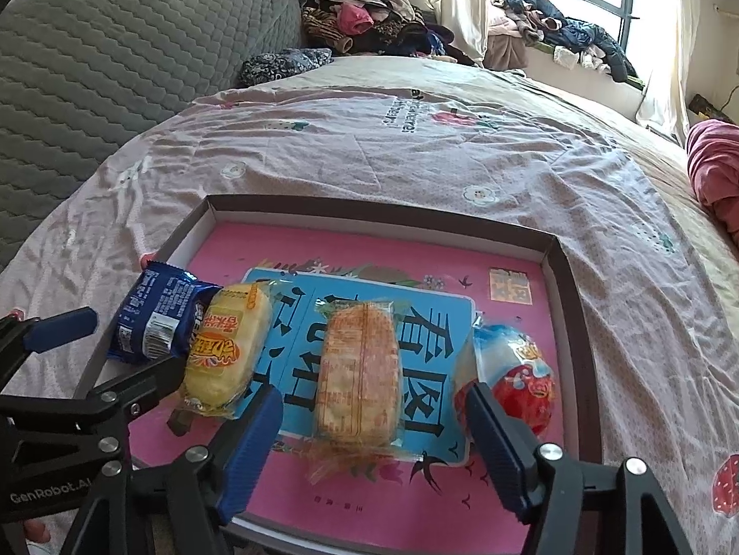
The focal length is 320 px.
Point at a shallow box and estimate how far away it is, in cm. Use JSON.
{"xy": [564, 296], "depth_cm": 19.5}
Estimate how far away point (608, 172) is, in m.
0.360
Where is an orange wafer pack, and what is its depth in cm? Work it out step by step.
Pixel: (358, 373)
Edges: (316, 391), (401, 392)
Span in pixels = √((401 − 316)² + (392 − 391)²) = 85 px
True span ≈ 4.0 cm
Depth = focal length × true span / span in pixels = 320 × 4.0 / 85 = 15.1 cm
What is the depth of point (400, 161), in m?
0.320
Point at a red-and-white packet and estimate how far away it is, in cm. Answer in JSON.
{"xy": [516, 375], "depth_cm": 12.2}
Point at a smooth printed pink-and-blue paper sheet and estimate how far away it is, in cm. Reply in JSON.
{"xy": [431, 493], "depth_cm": 13.7}
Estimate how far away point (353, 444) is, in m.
0.132
